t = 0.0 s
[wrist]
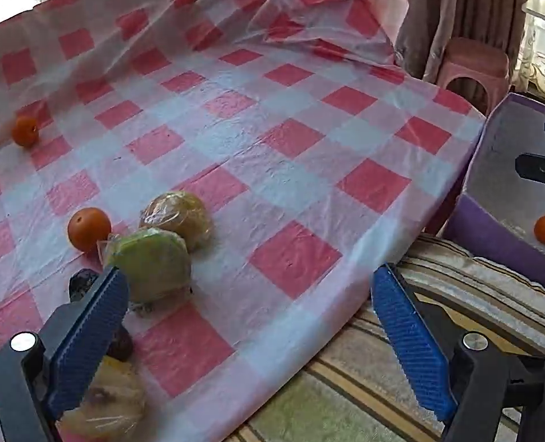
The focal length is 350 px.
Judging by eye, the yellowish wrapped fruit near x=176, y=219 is 27 cm from the camera.
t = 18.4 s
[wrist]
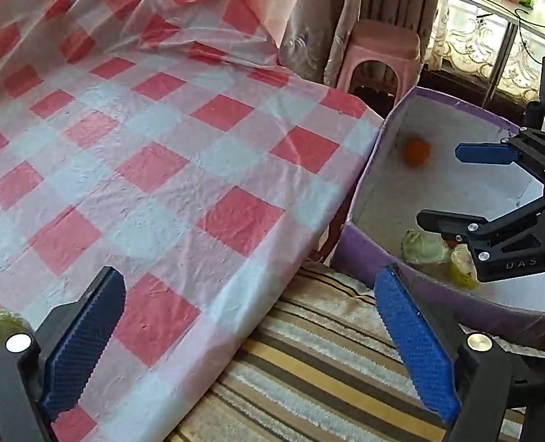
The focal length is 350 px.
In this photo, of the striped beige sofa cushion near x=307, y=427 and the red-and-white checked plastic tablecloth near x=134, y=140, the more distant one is the red-and-white checked plastic tablecloth.
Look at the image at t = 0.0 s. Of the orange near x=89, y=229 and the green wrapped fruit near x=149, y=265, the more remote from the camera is the orange.
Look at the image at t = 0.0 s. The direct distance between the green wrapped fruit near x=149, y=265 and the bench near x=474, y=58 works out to 133 cm.
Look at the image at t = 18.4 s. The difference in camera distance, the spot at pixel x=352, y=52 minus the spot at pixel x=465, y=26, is -28 cm.
